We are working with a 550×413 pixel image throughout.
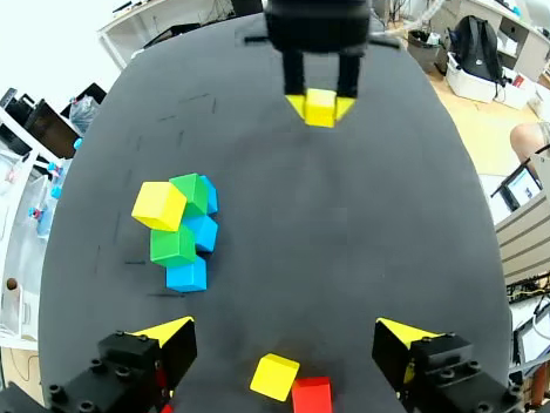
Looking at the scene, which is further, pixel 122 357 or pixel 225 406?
pixel 225 406

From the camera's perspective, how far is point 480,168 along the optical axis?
1.016 metres

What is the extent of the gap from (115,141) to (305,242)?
37.9 centimetres

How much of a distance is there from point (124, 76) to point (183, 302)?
618 mm

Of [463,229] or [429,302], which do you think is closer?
[429,302]

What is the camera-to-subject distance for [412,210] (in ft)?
0.740

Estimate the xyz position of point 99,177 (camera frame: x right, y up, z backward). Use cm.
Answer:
(-29.4, 5.6, -33.6)

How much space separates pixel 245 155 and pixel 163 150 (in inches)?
5.15

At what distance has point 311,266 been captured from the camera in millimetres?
220

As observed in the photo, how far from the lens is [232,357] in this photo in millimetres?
194

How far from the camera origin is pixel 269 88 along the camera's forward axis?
0.342 meters

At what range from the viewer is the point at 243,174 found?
278mm

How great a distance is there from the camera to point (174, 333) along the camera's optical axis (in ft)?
0.272

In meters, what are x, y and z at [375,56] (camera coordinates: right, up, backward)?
(0.172, 0.269, -0.352)

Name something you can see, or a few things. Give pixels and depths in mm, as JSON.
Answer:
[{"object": "loose yellow cube", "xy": [275, 374], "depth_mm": 157}, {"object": "red cube", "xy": [311, 397], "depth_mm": 145}]

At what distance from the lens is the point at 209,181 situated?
28.3cm

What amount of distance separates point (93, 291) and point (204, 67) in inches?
16.79
